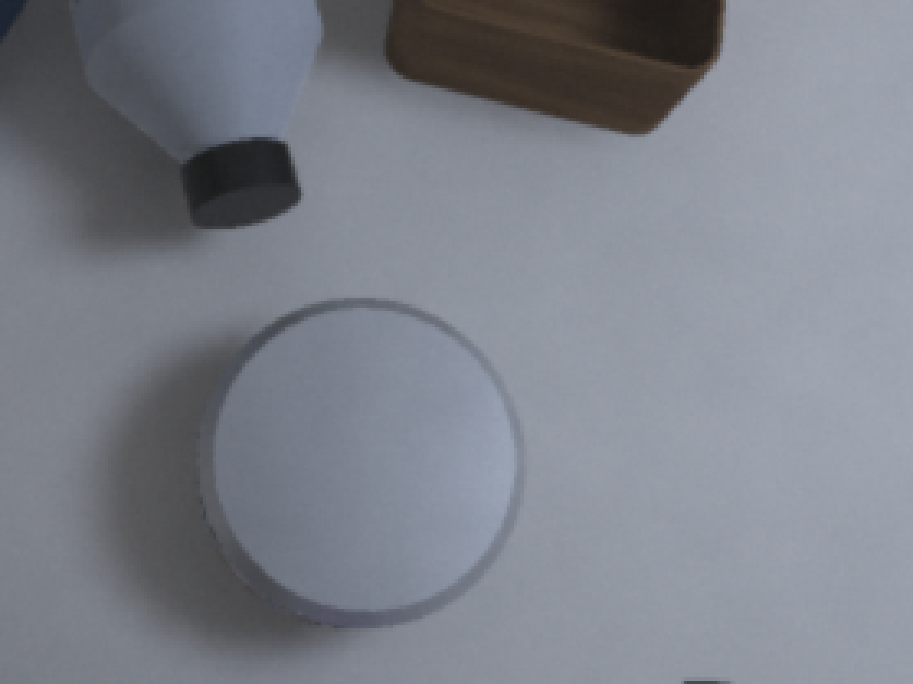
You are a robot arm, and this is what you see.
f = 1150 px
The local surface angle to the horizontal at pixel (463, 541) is 1 deg.
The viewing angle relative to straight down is 19 deg.
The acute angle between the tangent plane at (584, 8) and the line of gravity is 90 deg.
